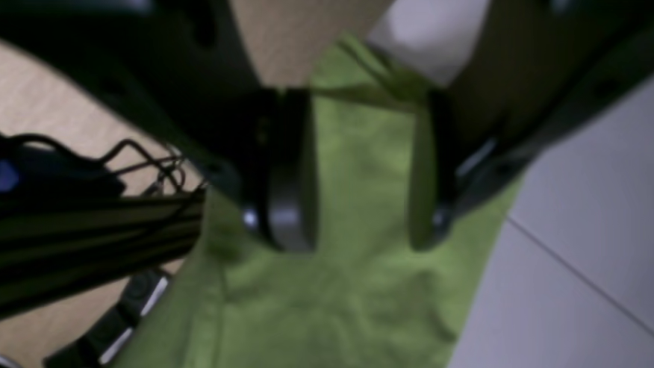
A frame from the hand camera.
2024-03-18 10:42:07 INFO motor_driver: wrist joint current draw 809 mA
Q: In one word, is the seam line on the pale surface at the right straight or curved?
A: Straight
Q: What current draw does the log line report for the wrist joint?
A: 809 mA
Q: How distant is the spot at 649,140 from the spot at pixel 299,341?
A: 7.9 in
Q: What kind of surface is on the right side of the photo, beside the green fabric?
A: It is a pale grey, smooth surface with a thin straight seam running across it.
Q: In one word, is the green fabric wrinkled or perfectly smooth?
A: Wrinkled
Q: how far away is the spot at 78,113 from the camera in this shot
A: 39.5 in
